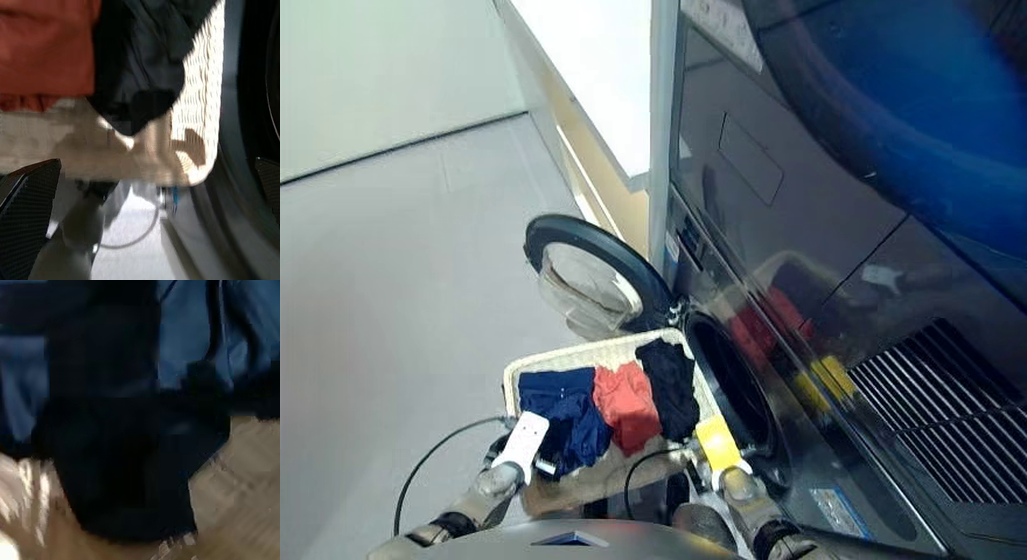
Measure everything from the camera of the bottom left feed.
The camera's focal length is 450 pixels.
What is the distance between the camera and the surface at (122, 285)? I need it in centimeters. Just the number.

24.0

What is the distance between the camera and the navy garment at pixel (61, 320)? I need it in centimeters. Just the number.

23.7

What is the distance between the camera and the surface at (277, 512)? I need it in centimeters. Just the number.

27.6

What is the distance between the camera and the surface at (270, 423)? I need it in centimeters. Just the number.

28.5

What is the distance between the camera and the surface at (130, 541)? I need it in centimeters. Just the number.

27.0

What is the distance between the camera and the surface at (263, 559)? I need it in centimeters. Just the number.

26.1

